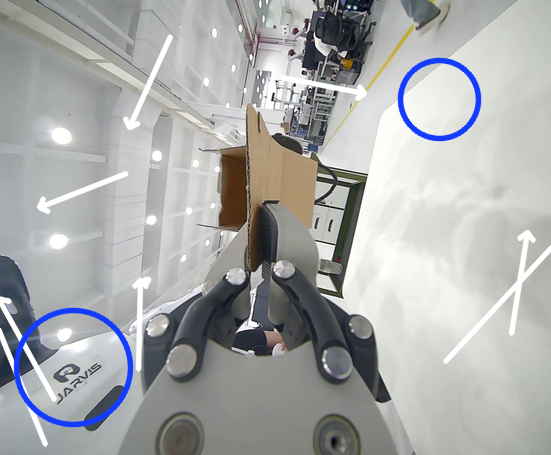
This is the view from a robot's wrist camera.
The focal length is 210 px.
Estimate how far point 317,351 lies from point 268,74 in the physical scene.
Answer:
6.98 m
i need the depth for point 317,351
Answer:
0.06 m
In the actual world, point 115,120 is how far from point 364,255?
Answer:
4.76 m
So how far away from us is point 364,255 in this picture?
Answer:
0.57 m
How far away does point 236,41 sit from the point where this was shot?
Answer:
5.51 m
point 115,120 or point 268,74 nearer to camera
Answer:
Point 115,120
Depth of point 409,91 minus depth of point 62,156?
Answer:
-2.55 m
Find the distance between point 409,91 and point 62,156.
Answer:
4.44 m
